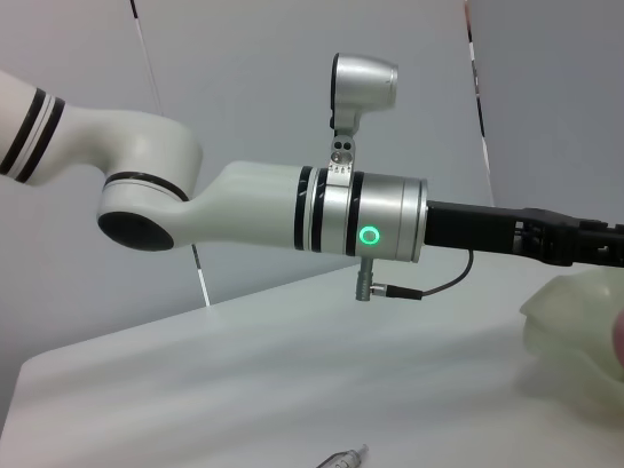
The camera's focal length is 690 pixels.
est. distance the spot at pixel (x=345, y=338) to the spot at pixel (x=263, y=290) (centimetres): 25.0
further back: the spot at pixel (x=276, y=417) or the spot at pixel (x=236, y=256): spot at pixel (x=236, y=256)
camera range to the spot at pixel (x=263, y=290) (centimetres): 89.7
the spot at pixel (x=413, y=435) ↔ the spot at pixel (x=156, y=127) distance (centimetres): 27.7
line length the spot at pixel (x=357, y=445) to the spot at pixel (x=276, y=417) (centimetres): 8.5
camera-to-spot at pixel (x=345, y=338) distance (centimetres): 66.7
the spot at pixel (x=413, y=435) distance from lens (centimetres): 47.6
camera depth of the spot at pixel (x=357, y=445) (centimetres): 47.7
